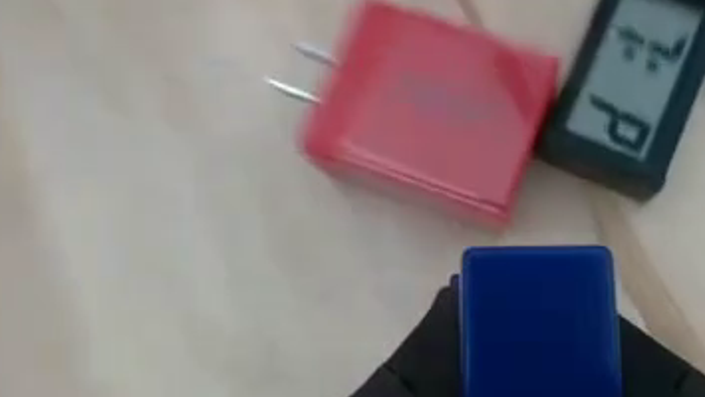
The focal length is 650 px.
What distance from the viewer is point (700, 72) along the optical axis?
161 mm

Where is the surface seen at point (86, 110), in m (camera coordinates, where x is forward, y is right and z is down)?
(0.214, -0.081, -0.027)

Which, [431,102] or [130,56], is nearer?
[431,102]

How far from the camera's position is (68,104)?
0.215 m

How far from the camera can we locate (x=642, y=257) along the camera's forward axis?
0.551ft

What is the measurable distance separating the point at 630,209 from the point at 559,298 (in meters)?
0.119

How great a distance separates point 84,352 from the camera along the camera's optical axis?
0.197 metres

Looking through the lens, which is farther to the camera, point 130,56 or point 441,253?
point 130,56

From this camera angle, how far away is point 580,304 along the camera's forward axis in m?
0.066

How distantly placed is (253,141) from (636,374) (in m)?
0.148

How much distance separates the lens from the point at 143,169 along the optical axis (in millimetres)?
205

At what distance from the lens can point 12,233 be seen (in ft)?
0.688

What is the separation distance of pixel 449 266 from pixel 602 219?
4.5cm

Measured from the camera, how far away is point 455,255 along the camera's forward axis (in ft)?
0.585

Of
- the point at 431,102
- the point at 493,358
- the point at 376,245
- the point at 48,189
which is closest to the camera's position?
the point at 493,358

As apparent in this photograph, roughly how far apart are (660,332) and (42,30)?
0.211 m

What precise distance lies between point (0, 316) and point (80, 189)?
43 millimetres

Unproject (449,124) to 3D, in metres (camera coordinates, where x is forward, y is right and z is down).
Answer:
(0.160, 0.025, -0.019)

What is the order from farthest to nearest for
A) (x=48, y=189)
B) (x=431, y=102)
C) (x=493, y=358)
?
1. (x=48, y=189)
2. (x=431, y=102)
3. (x=493, y=358)

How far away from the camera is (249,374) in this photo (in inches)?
7.28

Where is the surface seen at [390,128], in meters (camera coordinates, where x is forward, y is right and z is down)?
(0.163, 0.010, -0.018)

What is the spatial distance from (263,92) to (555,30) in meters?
0.091
